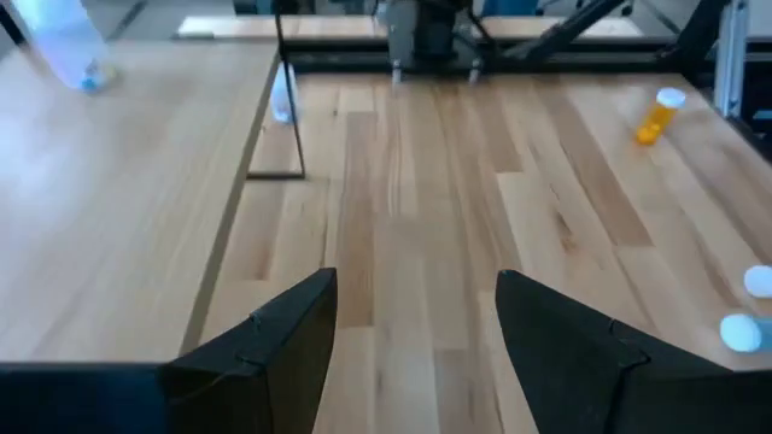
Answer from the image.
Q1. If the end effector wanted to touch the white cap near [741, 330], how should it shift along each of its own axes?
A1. right 10.0 inches / down 4.8 inches / forward 5.9 inches

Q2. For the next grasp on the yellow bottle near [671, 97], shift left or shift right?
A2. right

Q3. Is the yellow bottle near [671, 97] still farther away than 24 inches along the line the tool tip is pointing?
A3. no

